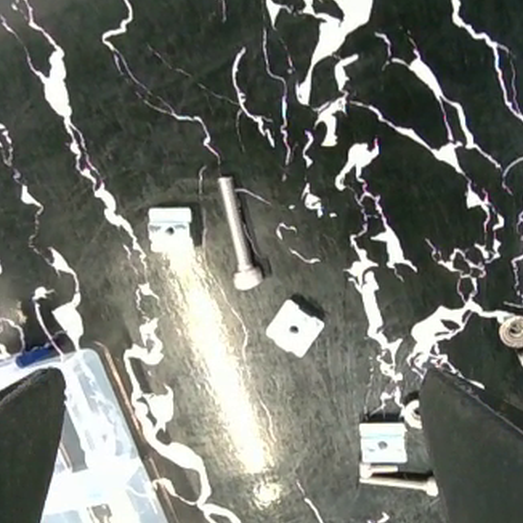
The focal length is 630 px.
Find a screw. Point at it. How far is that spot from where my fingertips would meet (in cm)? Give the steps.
Where the fingertips would meet: pixel (239, 384), depth ≈ 14.9 cm
Screw: pixel (249, 275), depth ≈ 27.0 cm
Forward = object depth - fingertip depth = 27.0 - 14.9 = 12.1 cm
Right of the fingertips ≈ 0.3 cm
Down from the fingertips ≈ -3.1 cm
Distance = sqrt(forward^2 + right^2 + down^2) = sqrt(12.1^2 + 0.3^2 + (-3.1)^2) = 12.5 cm
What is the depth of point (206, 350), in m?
0.296
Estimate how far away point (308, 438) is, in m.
0.296
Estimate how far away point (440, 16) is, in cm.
23.3
